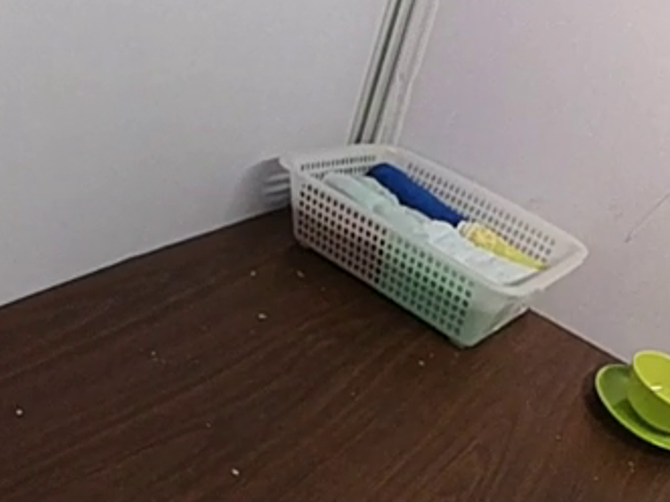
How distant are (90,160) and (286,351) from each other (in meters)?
0.265

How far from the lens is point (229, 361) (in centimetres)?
61.8

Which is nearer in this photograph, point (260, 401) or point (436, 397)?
point (260, 401)

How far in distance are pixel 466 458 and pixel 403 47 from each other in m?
0.612

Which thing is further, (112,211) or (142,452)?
(112,211)

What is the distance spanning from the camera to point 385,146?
39.10 inches

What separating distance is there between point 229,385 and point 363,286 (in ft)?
0.888

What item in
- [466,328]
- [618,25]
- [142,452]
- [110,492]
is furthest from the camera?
[618,25]

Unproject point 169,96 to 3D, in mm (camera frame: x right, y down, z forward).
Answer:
(-168, -160, 673)

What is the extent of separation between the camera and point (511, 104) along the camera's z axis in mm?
896

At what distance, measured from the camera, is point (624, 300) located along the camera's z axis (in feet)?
2.809

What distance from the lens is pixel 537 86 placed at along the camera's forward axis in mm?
869

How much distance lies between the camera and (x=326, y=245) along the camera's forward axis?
825 millimetres

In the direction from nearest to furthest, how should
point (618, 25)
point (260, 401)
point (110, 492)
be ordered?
point (110, 492) < point (260, 401) < point (618, 25)

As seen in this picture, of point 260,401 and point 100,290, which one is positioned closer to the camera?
point 260,401

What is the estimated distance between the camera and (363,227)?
764 mm

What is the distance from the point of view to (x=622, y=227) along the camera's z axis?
2.754ft

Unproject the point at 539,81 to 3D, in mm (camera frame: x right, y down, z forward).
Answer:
(271, -229, 867)

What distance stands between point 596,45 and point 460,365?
1.469ft

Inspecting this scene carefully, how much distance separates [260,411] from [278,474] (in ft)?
0.237

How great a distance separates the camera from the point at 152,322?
2.092 ft

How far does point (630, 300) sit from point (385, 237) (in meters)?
0.365

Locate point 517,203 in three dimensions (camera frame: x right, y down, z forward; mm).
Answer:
(252, -68, 924)
